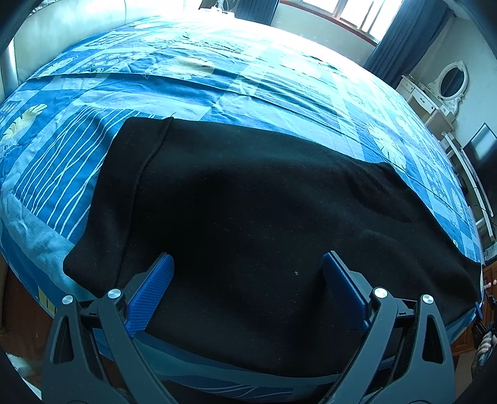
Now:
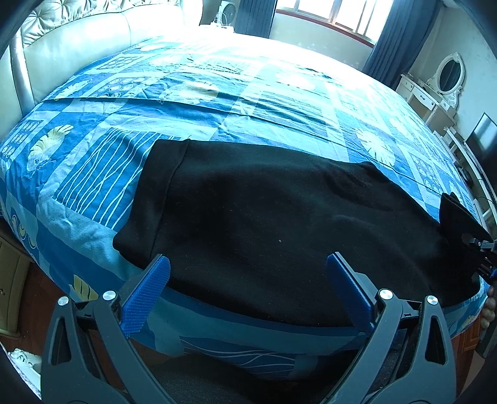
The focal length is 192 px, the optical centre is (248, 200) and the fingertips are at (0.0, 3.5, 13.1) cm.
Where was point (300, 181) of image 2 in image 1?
[317, 183]
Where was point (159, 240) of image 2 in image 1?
[126, 269]
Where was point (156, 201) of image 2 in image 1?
[120, 208]
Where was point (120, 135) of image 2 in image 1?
[92, 113]
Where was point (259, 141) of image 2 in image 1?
[262, 126]
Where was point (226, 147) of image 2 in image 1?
[219, 130]
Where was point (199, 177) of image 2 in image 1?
[182, 169]
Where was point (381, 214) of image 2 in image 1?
[402, 227]
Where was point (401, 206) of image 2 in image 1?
[417, 216]
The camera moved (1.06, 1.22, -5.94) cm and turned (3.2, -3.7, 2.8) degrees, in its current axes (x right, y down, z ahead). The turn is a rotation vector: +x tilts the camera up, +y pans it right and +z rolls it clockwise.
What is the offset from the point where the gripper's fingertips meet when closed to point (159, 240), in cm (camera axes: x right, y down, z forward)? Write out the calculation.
Match in image 1: (126, 269)
Lens distortion: too large to triangulate
Depth ≈ 14.7 cm
Right of the camera ≈ -7.5 cm
Down from the camera ≈ 3.3 cm
From the fingertips = (right, down, depth) - fingertips = (-7.5, 3.3, 14.7) - (0.0, 3.5, 13.1) = (-7.5, -0.2, 1.6) cm
Between the fingers? no
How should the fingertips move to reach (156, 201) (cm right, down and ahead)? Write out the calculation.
Match in image 1: (120, 208)
Lens distortion: too large to triangulate
Depth ≈ 16.4 cm
Right of the camera ≈ -8.5 cm
Down from the camera ≈ 0.1 cm
From the fingertips = (right, down, depth) - fingertips = (-8.5, 0.1, 16.4) - (0.0, 3.5, 13.1) = (-8.5, -3.4, 3.3) cm
Between the fingers? no
